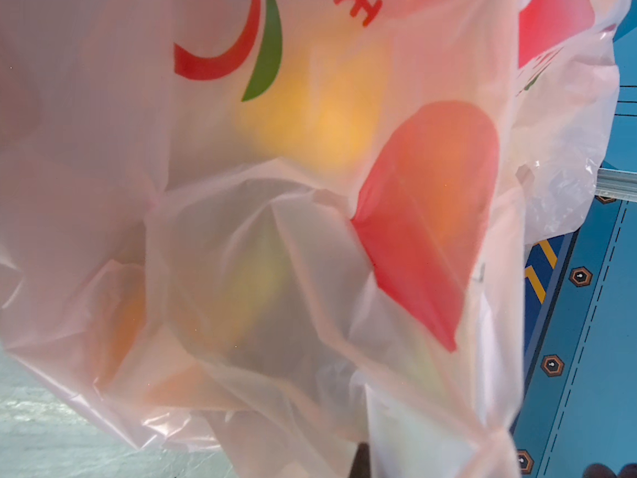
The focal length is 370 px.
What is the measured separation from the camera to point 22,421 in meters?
0.17

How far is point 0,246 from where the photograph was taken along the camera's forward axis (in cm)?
14.3

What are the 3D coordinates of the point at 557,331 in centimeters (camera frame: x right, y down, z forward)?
(53.8, 19.6, 74.8)

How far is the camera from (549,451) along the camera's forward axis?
67.1 cm

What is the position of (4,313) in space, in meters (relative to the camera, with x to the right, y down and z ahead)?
(-0.108, 0.025, 0.149)

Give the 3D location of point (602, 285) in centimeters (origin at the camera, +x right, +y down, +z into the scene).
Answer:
(62.9, 9.6, 72.3)

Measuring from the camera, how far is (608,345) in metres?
0.68

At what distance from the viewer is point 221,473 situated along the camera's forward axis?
25.0 centimetres

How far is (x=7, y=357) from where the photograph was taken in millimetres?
156

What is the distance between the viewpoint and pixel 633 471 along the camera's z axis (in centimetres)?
18.1

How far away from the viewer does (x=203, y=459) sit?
0.24 metres

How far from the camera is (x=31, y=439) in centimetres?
17.1

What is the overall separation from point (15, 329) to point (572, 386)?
877 millimetres
